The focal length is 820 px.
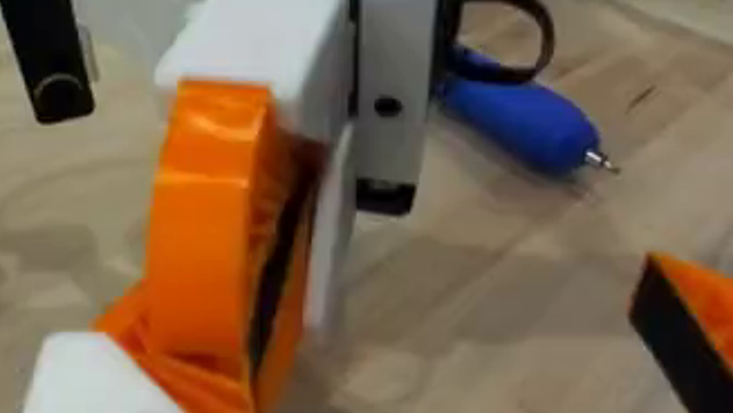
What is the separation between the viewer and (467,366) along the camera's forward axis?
406 millimetres

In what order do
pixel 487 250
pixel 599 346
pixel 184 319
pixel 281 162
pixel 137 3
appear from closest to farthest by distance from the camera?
pixel 184 319
pixel 281 162
pixel 137 3
pixel 599 346
pixel 487 250

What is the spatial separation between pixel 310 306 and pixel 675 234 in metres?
0.383

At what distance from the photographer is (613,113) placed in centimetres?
66.7

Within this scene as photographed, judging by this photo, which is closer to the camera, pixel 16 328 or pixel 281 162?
pixel 281 162

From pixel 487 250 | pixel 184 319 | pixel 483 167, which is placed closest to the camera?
pixel 184 319

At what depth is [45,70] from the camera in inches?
12.91

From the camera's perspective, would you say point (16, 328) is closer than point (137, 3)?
No

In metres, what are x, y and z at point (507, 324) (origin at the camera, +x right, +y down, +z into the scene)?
(0.073, 0.062, 0.439)

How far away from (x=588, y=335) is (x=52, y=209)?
29.7cm

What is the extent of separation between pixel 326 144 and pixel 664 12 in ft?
2.397

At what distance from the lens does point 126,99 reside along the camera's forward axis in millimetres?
545

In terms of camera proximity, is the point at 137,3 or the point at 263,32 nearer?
the point at 263,32

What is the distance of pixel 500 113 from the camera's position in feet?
1.864

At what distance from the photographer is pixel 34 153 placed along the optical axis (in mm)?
474

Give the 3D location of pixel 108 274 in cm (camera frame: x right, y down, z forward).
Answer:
(-13.2, 3.5, 40.5)

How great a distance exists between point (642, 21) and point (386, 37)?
2.287ft

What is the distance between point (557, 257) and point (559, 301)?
0.042m

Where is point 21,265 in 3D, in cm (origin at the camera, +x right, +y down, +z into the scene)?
(-17.5, 3.0, 39.6)

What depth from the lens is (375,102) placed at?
0.755 feet

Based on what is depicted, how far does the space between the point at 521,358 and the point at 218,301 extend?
316 mm

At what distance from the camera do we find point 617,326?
0.456 m

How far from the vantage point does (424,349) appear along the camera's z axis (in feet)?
1.345
